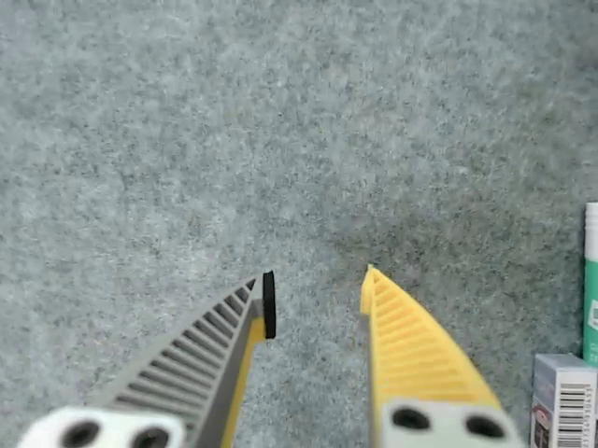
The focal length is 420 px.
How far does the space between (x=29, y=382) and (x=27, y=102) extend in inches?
4.46

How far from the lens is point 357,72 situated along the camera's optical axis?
163 millimetres

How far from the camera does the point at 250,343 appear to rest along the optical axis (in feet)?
0.372

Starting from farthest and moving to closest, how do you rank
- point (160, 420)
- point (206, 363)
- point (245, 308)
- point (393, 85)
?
point (393, 85) → point (245, 308) → point (206, 363) → point (160, 420)

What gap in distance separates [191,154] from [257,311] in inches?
2.98

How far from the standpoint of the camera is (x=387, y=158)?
0.165 m

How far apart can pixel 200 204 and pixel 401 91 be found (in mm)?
89

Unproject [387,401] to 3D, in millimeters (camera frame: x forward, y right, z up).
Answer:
(83, 19, -35)

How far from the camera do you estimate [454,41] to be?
162mm

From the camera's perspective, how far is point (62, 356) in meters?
0.174

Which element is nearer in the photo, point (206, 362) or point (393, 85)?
point (206, 362)

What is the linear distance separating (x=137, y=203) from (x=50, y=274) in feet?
0.151

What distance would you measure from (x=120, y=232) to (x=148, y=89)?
0.057 m

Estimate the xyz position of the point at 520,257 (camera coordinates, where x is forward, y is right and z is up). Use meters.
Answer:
(0.168, 0.091, -0.015)

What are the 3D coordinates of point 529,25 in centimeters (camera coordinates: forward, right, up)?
(16.1, 9.1, 7.3)

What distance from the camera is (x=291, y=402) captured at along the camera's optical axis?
0.174 metres

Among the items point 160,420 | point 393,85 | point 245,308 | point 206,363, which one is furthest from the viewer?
point 393,85

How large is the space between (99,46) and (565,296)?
8.12 inches

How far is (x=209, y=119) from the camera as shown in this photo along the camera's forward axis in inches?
6.52

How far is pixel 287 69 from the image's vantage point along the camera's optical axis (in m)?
0.163

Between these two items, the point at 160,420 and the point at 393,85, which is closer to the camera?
the point at 160,420

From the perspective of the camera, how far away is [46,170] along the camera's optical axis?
16.8 cm

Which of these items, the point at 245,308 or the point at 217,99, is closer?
the point at 245,308
